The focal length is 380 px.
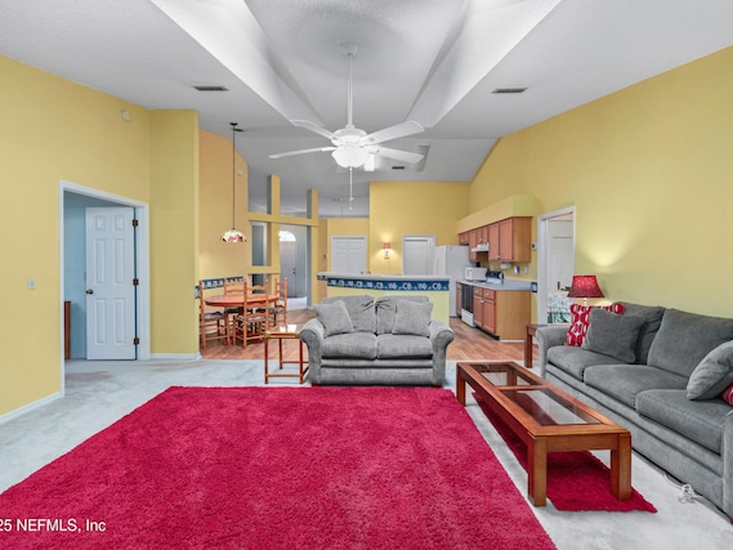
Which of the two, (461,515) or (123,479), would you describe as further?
(123,479)

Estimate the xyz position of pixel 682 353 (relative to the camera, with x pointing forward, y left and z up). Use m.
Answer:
(2.82, -2.42, -0.60)

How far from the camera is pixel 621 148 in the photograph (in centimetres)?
403

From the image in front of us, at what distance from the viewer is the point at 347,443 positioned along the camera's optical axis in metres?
2.73

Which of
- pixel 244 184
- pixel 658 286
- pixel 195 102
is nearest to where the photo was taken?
pixel 658 286

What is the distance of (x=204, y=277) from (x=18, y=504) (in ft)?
15.4

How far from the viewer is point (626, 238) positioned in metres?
4.00

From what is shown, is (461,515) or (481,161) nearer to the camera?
(461,515)

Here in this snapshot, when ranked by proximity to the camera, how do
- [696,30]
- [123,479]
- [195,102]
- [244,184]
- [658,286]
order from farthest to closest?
[244,184], [195,102], [658,286], [696,30], [123,479]

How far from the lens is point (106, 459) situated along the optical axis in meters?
2.59

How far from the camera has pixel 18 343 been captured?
3505 mm

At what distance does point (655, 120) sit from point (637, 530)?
361 cm

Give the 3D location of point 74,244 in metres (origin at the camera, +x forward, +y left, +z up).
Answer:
(5.24, 3.95, 0.42)

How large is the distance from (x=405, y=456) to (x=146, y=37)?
13.1 feet

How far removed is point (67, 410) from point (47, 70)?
10.6 feet

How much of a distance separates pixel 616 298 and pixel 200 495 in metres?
4.40

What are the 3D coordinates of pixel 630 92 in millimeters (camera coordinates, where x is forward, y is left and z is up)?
(3897, -2785, 1926)

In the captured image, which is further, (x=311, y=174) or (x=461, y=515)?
(x=311, y=174)

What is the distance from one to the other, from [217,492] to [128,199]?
400 centimetres

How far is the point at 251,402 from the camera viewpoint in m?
3.54

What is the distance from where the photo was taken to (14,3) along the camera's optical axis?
282 cm

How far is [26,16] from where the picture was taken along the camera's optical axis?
2.96m

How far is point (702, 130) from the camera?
3140 mm
